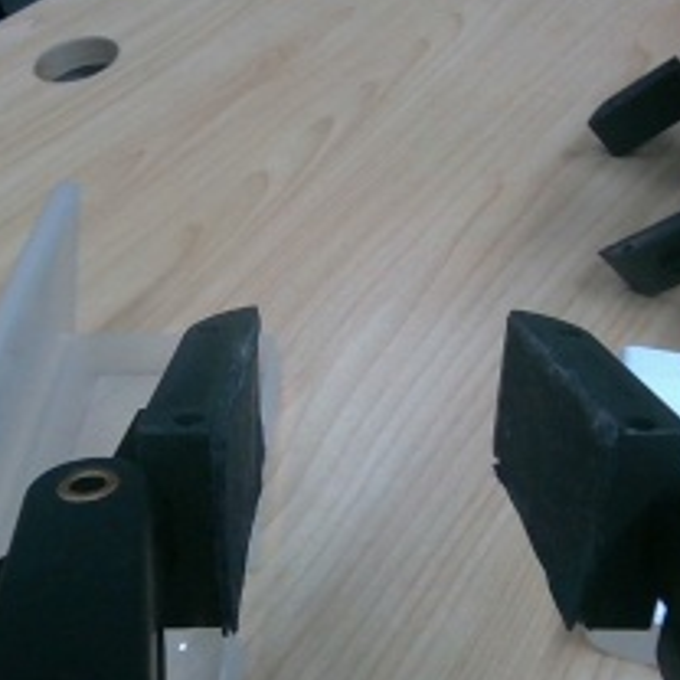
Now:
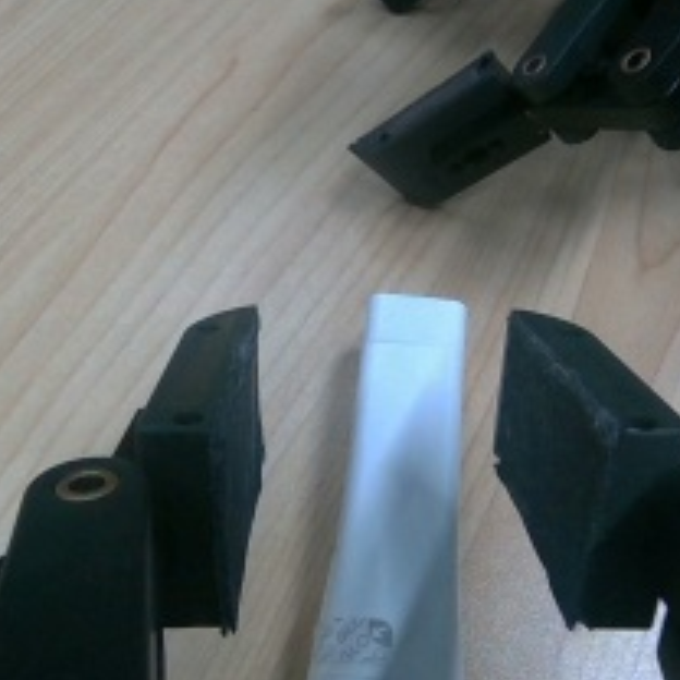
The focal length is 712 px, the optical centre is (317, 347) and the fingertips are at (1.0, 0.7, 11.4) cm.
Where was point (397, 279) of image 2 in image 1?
[627, 342]
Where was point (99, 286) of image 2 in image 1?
[423, 331]
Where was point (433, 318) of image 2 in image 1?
[668, 363]
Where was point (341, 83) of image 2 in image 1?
[579, 204]
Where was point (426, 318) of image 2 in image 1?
[663, 363]
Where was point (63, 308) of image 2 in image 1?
[400, 344]
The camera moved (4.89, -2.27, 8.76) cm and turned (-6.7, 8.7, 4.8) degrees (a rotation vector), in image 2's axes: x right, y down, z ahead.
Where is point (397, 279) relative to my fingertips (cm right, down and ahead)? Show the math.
Match in image 1: (627, 342)
Lens distortion: small
Corrected for the turn = (627, 342) rotated by (6.7, -8.7, -4.8) degrees = (503, 240)
Parallax in x = 503 − 397 = 106 px
Pixels from centre = 503 − 317 = 186 px
Depth = (focal length × move right − pixels from centre × move ahead) ÷ parallax = (712 × 4.89 − 186 × 8.76) ÷ 106 = (3481.68 − 1629.36) ÷ 106 = 1852.32 ÷ 106 = 17.5 cm
Right of the camera = (x − centre x) × depth ÷ focal length = (397 − 317) × 17.5 ÷ 712 = 2.0 cm
Down from the camera = (y − centre y) × depth ÷ focal length = (279 − 347) × 17.5 ÷ 712 = -1.7 cm
From the fingertips = (right, down, depth) − fingertips = (2.0, -1.7, 17.5) − (1.0, 0.7, 11.4) = (1.0, -2.4, 6.1) cm
Is that point where the fingertips would close? no
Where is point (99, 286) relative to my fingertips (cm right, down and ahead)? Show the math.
Match in image 1: (423, 331)
Lens distortion: small
Corrected for the turn = (423, 331) rotated by (6.7, -8.7, -4.8) degrees = (309, 243)
Parallax in x = 309 − 99 = 210 px
Pixels from centre = 309 − 317 = -8 px
Depth = (focal length × move right − pixels from centre × move ahead) ÷ parallax = (712 × 4.89 − (-8) × 8.76) ÷ 210 = (3481.68 − (-70.08)) ÷ 210 = 3551.76 ÷ 210 = 16.9 cm
Right of the camera = (x − centre x) × depth ÷ focal length = (99 − 317) × 16.9 ÷ 712 = -5.2 cm
Down from the camera = (y − centre y) × depth ÷ focal length = (286 − 347) × 16.9 ÷ 712 = -1.4 cm
From the fingertips = (right, down, depth) − fingertips = (-5.2, -1.4, 16.9) − (1.0, 0.7, 11.4) = (-6.2, -2.1, 5.5) cm
Is that point where the fingertips would close? no
